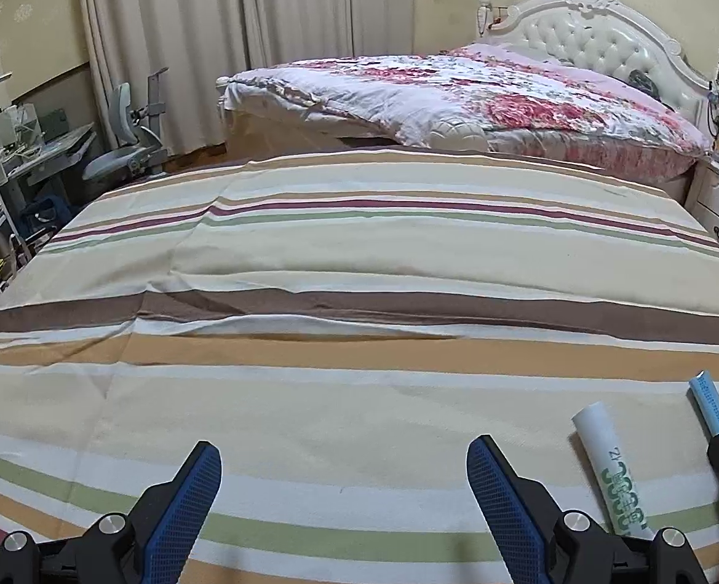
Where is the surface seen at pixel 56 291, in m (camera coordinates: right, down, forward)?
(-0.261, -0.012, 0.250)

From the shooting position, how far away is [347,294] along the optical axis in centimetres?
21.9

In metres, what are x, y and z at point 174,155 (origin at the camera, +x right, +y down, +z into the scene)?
(-1.336, -1.054, 2.429)

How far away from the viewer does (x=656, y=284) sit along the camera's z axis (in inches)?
8.78

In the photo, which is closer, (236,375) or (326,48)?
(236,375)

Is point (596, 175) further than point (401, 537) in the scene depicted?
Yes

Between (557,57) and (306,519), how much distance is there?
2684 millimetres

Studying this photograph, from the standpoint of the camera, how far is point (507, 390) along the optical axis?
0.163 meters

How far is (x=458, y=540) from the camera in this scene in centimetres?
11.2

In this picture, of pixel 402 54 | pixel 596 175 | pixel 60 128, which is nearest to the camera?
pixel 596 175

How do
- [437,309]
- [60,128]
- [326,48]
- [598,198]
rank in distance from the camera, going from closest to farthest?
[437,309] → [598,198] → [60,128] → [326,48]

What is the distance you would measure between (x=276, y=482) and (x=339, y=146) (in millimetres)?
791

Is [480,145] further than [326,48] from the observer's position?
No

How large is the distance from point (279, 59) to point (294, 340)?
2.823 metres

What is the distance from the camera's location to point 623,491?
4.19 inches

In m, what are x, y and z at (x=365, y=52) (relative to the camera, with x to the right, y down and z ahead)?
(0.066, -1.963, 2.623)

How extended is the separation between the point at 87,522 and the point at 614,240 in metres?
0.401

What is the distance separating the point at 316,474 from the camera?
0.135 m

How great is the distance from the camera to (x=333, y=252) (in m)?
0.253

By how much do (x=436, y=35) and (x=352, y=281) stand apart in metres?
3.406

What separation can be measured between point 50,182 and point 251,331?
97.10 inches

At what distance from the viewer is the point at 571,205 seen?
31.3 cm

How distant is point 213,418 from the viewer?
0.156 meters
